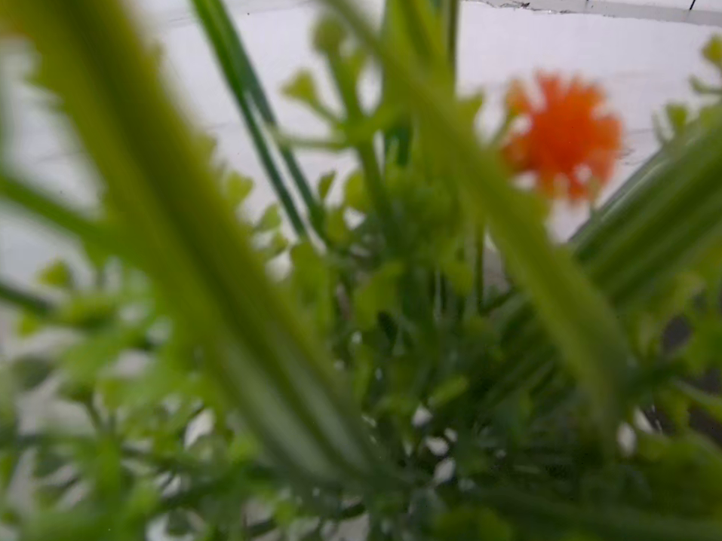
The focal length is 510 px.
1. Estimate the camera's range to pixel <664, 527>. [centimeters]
7 cm.
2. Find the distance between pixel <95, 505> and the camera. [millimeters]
About 94 mm.
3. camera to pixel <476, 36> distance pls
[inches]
It's about 10 in away.
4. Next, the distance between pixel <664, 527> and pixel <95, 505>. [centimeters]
About 9 cm.
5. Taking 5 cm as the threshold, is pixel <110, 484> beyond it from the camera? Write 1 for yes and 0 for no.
1
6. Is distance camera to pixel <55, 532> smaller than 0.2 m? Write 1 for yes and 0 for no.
1
